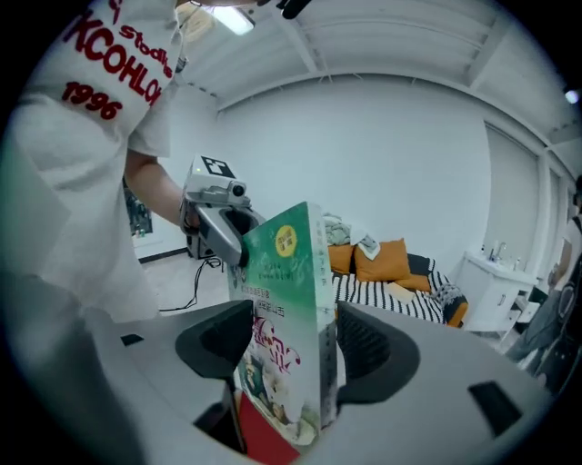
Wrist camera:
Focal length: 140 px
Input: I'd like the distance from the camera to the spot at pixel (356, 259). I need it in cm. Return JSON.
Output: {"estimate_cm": 131.6}
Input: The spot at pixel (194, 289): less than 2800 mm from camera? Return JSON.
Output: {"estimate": true}
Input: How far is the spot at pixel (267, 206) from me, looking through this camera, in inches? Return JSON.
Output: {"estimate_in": 77.1}
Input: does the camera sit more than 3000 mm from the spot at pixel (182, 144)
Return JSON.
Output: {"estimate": false}
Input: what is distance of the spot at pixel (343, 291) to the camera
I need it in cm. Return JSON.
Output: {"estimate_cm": 104.2}
